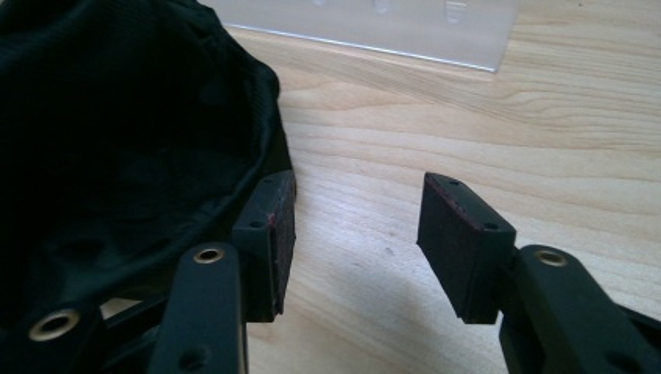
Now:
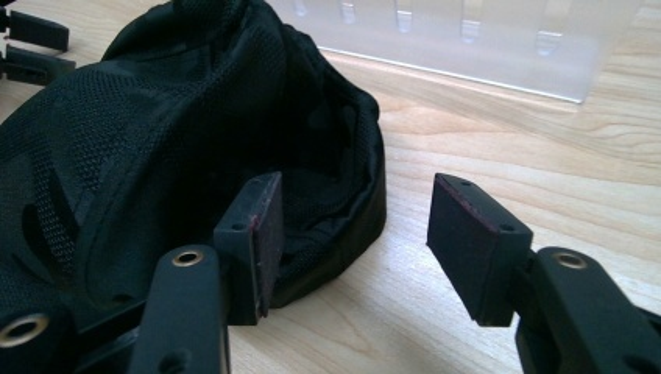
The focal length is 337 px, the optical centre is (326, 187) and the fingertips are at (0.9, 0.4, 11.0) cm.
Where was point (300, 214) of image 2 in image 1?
[199, 198]
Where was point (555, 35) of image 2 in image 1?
[461, 5]
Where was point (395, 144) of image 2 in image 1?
[310, 121]
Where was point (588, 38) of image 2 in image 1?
[495, 7]
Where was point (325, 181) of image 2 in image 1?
[231, 162]
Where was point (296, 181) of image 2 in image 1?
[197, 163]
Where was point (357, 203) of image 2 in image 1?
[245, 180]
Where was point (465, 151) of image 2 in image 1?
[380, 125]
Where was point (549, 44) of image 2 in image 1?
[457, 13]
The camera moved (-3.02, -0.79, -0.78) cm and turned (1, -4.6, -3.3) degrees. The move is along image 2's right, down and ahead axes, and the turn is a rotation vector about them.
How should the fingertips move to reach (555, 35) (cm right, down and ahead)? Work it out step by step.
Same point in image 1: (461, 5)
Lens distortion: small
Corrected for the turn = (461, 5) rotated by (-1, 4.6, 3.3) degrees = (503, 15)
Parallax in x = 503 - 555 = -52 px
Pixels from centre = 503 - 326 = 177 px
Depth = (focal length * move right - pixels from centre * move ahead) / parallax = (337 * (-3.02) - 177 * (-0.78)) / (-52) = (-1017.74 - (-138.06)) / (-52) = -879.68 / (-52) = 16.9 cm
Right of the camera: about 11.6 cm
Down from the camera: about -7.8 cm
From the fingertips = (right, down, depth) - fingertips = (11.6, -7.8, 16.9) - (0.9, 0.4, 11.0) = (10.7, -8.2, 5.9) cm
Between the fingers? no
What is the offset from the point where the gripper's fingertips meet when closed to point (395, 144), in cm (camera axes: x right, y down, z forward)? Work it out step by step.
Same point in image 1: (310, 121)
Lens distortion: small
Corrected for the turn = (310, 121) rotated by (-1, 4.6, 3.3) degrees = (341, 127)
Parallax in x = 341 - 395 = -54 px
Pixels from centre = 341 - 326 = 15 px
Depth = (focal length * move right - pixels from centre * move ahead) / parallax = (337 * (-3.02) - 15 * (-0.78)) / (-54) = (-1017.74 - (-11.7)) / (-54) = -1006.04 / (-54) = 18.6 cm
Right of the camera = (x - centre x) * depth / focal length = (395 - 326) * 18.6 / 337 = 3.8 cm
Down from the camera = (y - centre y) * depth / focal length = (144 - 187) * 18.6 / 337 = -2.4 cm
From the fingertips = (right, down, depth) - fingertips = (3.8, -2.4, 18.6) - (0.9, 0.4, 11.0) = (2.9, -2.8, 7.6) cm
Between the fingers? no
